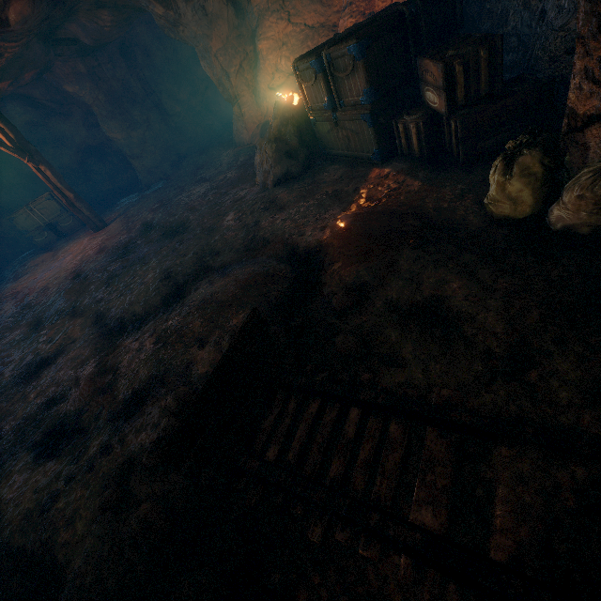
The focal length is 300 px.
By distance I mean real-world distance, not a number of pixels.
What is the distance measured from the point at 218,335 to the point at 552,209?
11.6 feet

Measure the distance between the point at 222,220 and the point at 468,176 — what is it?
15.5 feet

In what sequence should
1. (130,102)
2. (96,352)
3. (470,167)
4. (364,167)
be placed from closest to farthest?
(470,167)
(96,352)
(364,167)
(130,102)

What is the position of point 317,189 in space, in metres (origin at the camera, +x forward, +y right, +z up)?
(5.60, 0.32, 2.07)

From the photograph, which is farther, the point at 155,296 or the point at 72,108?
the point at 72,108

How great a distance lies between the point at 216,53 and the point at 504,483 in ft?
39.7

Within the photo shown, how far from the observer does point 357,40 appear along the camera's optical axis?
165 inches

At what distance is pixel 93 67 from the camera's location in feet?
37.3

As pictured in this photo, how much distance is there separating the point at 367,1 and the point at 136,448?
10.1 m

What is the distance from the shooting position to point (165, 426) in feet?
8.57

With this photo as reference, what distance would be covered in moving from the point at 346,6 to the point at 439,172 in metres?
6.55

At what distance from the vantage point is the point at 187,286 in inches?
198

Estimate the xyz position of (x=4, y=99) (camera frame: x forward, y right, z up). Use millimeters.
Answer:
(12281, -12109, 8232)

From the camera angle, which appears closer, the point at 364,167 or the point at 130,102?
the point at 364,167

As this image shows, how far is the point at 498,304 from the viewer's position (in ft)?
7.71

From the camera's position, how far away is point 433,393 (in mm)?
2180

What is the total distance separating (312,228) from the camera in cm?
462

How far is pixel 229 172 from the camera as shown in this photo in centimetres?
928

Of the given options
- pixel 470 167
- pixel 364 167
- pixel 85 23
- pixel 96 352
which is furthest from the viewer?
pixel 85 23

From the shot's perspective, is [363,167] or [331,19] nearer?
[363,167]

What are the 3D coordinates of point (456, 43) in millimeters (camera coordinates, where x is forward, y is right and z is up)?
(3934, 2047, 3362)

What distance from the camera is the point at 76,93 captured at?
1182 centimetres

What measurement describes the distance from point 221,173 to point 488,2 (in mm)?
7720
